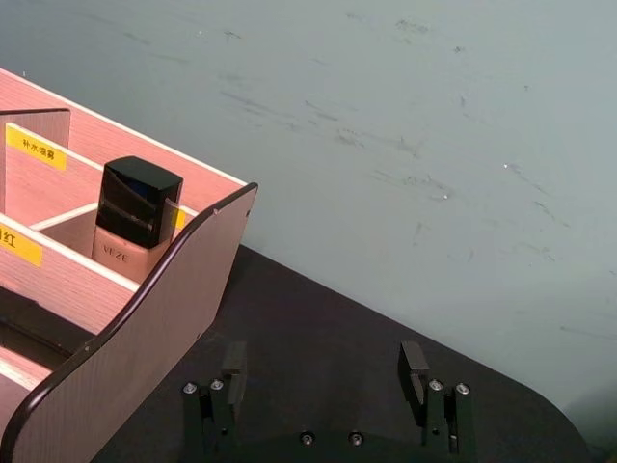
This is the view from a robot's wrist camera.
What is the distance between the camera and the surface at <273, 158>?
0.436 m from the camera.

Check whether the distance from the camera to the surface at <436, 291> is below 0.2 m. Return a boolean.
False

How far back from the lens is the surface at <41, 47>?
0.475 m or so.

